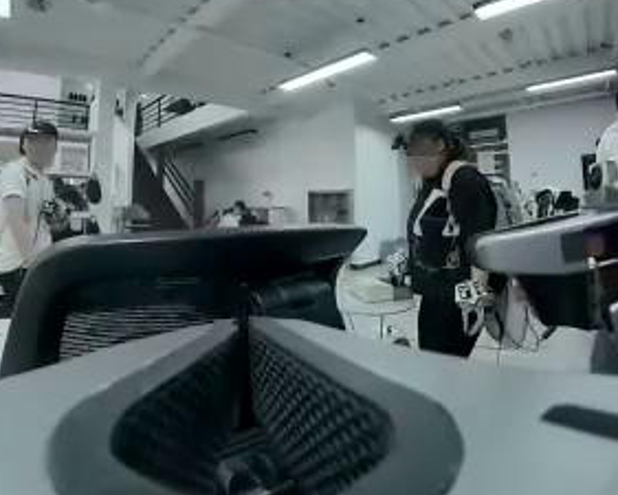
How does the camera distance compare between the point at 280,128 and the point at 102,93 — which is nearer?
the point at 102,93

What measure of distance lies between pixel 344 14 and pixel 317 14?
25.5 centimetres

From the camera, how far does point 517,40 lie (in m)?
3.18

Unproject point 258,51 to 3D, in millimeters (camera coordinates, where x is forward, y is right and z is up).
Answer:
(3199, -499, 2139)

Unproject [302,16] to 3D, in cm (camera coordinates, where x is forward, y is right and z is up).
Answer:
(260.3, 2.1, 210.9)

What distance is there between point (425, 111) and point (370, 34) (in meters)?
2.22

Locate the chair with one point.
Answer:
[168, 282]

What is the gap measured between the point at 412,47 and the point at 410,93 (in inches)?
68.34

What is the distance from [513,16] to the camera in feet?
8.71

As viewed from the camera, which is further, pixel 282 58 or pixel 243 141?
pixel 243 141

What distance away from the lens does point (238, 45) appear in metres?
2.99

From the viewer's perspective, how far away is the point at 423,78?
433.0 centimetres

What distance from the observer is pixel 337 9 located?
2.53m

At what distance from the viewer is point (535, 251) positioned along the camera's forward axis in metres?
0.19

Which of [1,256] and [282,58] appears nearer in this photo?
[1,256]

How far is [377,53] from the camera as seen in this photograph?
11.328 ft

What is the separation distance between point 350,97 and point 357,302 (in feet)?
12.43

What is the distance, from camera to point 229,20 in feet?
8.35
